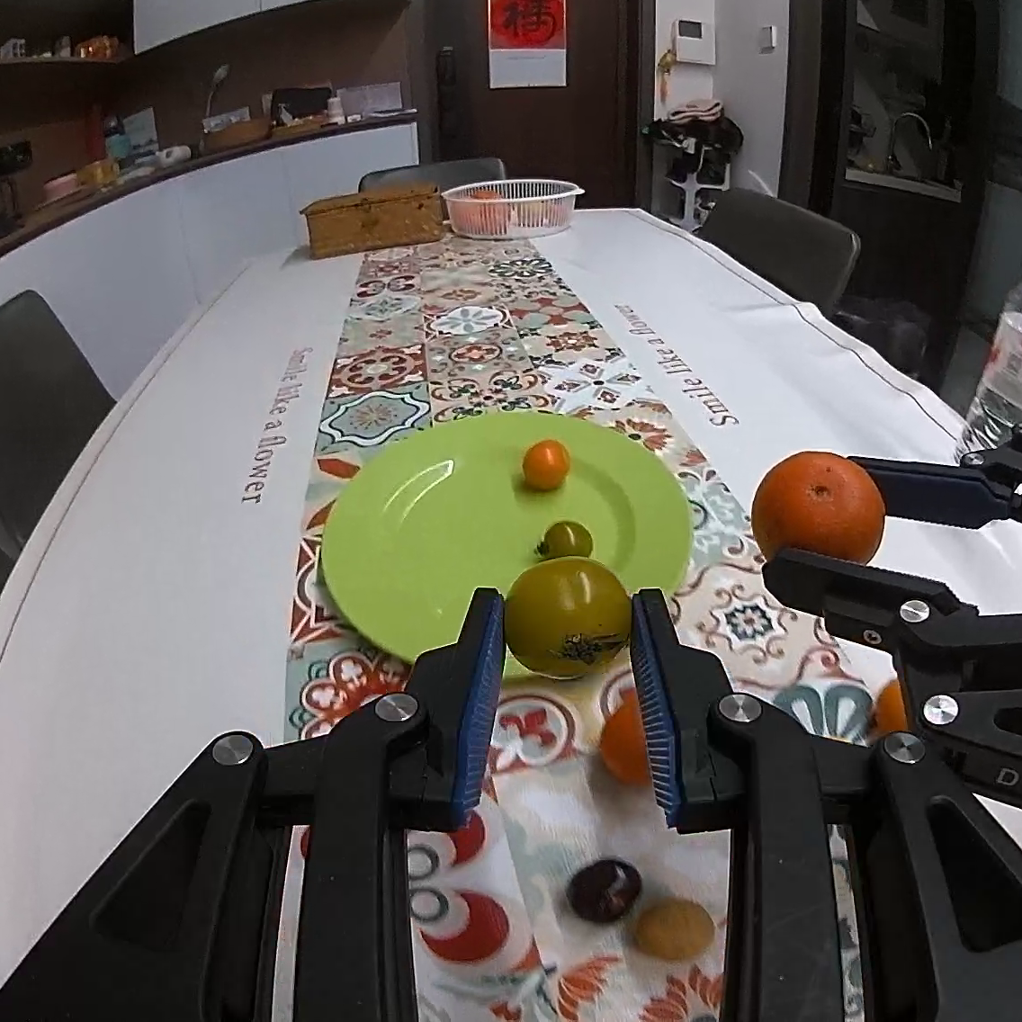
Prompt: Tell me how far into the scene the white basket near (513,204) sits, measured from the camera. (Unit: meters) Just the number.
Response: 0.870

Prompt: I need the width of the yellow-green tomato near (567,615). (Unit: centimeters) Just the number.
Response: 2.8

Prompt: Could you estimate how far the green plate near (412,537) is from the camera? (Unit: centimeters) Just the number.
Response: 32.7

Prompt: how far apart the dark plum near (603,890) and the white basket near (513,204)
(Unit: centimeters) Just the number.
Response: 93.6

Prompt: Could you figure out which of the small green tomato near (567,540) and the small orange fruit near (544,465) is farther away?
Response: small orange fruit

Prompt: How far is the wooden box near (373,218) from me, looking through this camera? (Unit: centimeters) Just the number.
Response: 88.3

